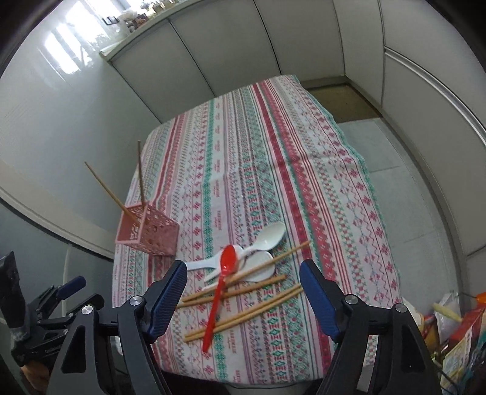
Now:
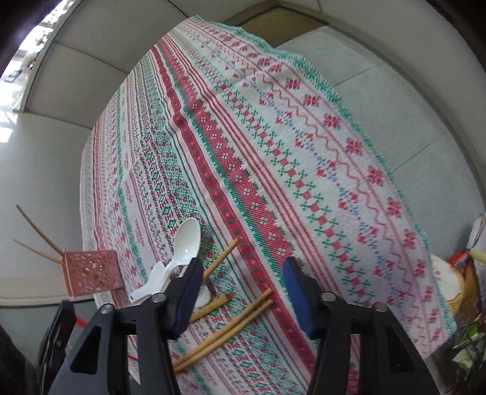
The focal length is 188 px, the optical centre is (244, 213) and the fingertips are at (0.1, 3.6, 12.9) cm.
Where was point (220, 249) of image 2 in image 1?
[289, 247]
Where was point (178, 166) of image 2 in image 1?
[272, 190]
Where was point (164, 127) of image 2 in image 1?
[265, 160]
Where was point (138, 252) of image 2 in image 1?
[211, 233]
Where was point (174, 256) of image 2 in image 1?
[254, 243]
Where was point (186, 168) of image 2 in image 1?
[279, 193]
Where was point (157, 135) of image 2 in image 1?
[260, 163]
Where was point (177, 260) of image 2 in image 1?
[256, 246]
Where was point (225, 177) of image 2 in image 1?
[304, 209]
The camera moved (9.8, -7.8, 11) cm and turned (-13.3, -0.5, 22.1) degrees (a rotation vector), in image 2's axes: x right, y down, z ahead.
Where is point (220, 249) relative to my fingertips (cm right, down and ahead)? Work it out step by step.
In image 1: (289, 247)
Lens distortion: small
Without the rotation = (289, 247) rotated by (13.3, 0.5, -22.1) degrees = (292, 184)
Parallax in x = 292 − 220 = 72 px
Pixels from centre = 292 − 244 = 48 px
Depth = (focal length × move right − pixels from centre × move ahead) / parallax = (188 × 9.8 − 48 × 11) / 72 = (1842.4 − 528) / 72 = 1314.4 / 72 = 18.3 cm
Right of the camera = (x − centre x) × depth / focal length = (220 − 244) × 18.3 / 188 = -2.3 cm
Down from the camera = (y − centre y) × depth / focal length = (249 − 213) × 18.3 / 188 = 3.5 cm
Offset = (right, down, depth) − fingertips = (-2.3, 3.5, 18.3) − (0.1, 3.6, 12.9) = (-2.4, -0.1, 5.4) cm
Would closing now pinch that exact spot? no
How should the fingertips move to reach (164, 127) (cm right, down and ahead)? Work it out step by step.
In image 1: (265, 160)
Lens distortion: too large to triangulate
Depth ≈ 21.7 cm
Right of the camera ≈ -10.8 cm
Down from the camera ≈ -11.7 cm
Offset = (right, down, depth) − fingertips = (-10.8, -11.7, 21.7) − (0.1, 3.6, 12.9) = (-10.9, -15.3, 8.8) cm
Would closing now pinch that exact spot? no
